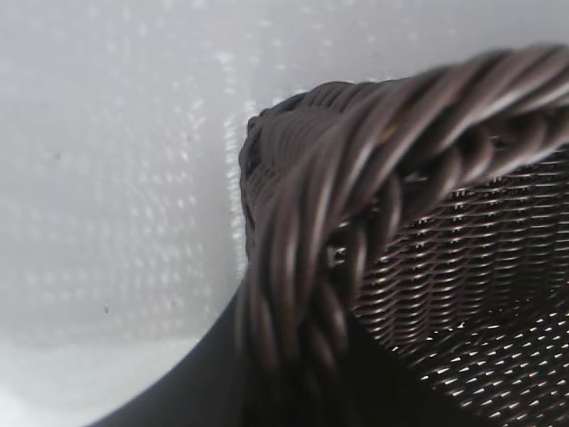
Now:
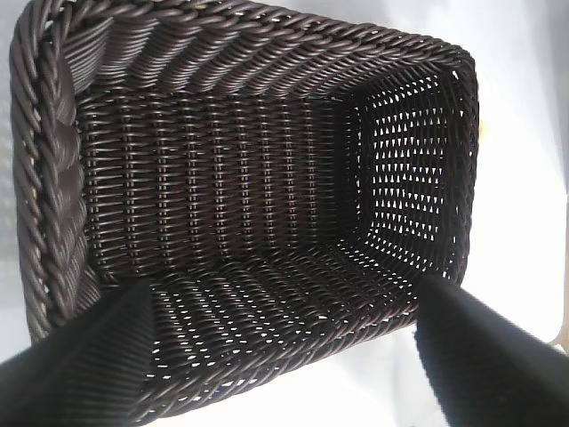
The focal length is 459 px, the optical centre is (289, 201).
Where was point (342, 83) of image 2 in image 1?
out of view
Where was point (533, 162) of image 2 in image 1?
out of view
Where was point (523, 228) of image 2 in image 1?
out of view
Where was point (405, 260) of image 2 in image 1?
out of view
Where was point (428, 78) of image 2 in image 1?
out of view
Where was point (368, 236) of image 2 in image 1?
out of view
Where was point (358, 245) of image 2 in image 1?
out of view
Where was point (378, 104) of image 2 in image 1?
out of view
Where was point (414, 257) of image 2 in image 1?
out of view
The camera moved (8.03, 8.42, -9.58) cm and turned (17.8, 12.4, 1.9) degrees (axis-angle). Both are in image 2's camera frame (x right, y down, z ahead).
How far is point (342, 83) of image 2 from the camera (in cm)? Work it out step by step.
Match in image 1: out of view, so can't triangulate
Estimated depth ≈ 32.0 cm
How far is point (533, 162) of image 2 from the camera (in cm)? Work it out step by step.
Match in image 1: out of view, so can't triangulate
Estimated depth ≈ 61.5 cm
